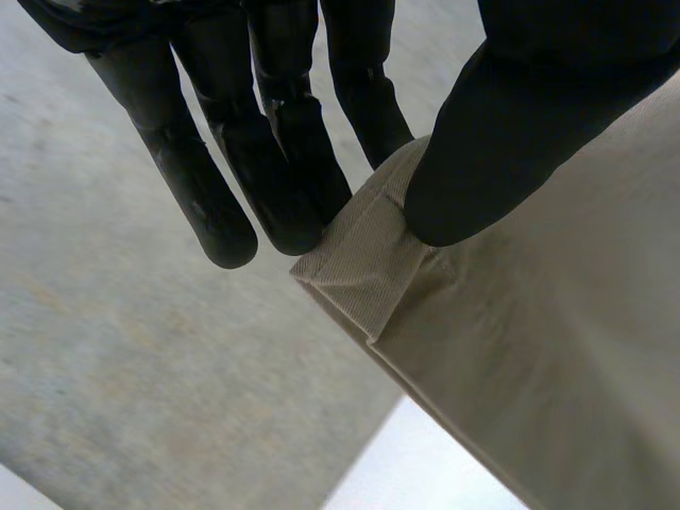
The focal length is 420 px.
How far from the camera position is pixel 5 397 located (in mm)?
644

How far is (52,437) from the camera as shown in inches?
25.73

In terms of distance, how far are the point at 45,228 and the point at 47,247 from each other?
0.030m

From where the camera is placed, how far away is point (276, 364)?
74.6 cm

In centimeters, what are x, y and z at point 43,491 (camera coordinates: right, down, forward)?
(-46.2, 36.1, 64.2)

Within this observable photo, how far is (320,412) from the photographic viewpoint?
0.756 m

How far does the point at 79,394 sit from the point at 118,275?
20.0cm

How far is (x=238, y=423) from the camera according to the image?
28.40 inches

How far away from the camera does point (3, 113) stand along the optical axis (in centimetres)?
68.0

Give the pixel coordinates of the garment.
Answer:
(367, 260)

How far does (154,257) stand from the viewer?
0.715 m

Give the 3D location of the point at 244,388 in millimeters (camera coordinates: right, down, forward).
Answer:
(-168, 228, 729)

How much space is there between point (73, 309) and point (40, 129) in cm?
30.8

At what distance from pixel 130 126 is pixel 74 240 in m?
0.217

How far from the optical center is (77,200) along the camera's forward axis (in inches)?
27.35
